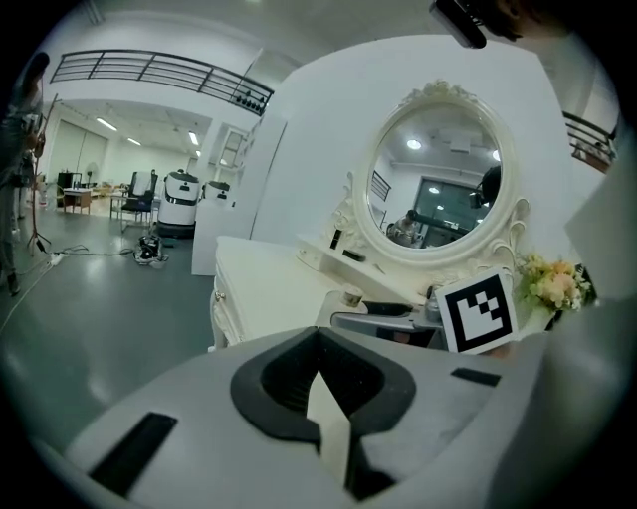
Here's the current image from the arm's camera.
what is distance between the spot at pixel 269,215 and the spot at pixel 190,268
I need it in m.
1.26 m.
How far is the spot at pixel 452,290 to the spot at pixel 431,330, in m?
0.04 m.
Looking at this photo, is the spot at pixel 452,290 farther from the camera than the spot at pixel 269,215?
No.
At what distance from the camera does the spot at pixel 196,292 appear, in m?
1.22 m.
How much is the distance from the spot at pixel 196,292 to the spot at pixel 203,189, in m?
2.15 m.
